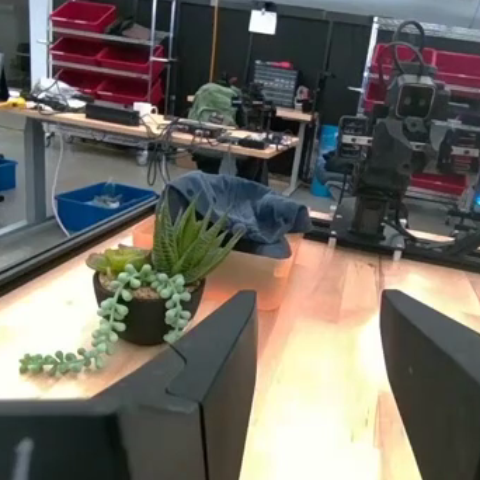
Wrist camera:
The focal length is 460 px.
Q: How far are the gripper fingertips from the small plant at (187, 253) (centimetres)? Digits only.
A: 30.9
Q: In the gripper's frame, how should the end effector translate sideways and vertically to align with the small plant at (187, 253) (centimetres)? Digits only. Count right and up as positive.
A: (-9.4, -9.9)
